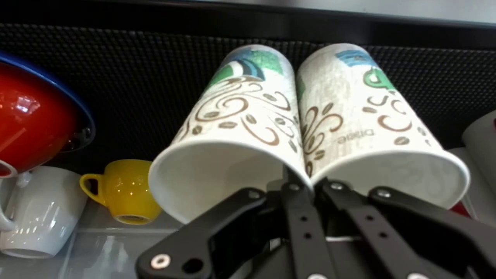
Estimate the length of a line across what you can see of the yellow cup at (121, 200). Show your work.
Physical size ~ 8.0 cm
Edge pixels: (113, 161), (126, 223)
Size in the image = sqrt((126 - 113)**2 + (223 - 161)**2) = 63 px
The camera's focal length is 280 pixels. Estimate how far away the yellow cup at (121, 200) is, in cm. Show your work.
Distance = focal length * physical size / size in the image = 280 * 8.0 / 63 = 35.6 cm
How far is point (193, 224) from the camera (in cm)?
10.2
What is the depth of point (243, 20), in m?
0.185
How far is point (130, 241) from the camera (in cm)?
40.4
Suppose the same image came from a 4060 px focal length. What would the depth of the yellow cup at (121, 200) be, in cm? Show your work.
Distance = focal length * physical size / size in the image = 4060 * 8.0 / 63 = 515.6 cm
